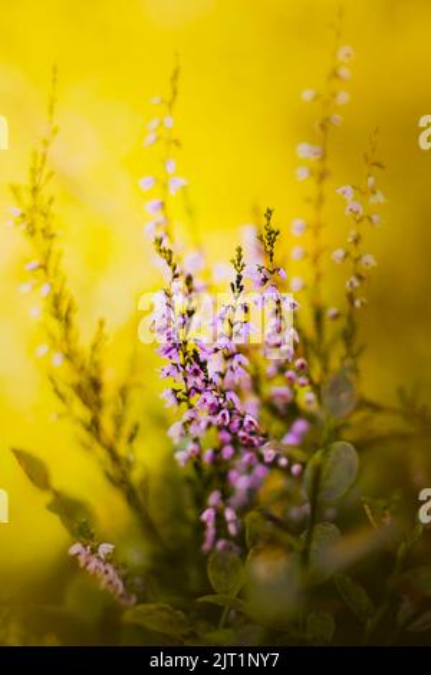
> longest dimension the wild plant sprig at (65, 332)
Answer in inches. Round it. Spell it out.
six inches
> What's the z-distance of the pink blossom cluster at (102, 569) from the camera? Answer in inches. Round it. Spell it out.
fifteen inches
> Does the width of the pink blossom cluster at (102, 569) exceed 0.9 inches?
nope
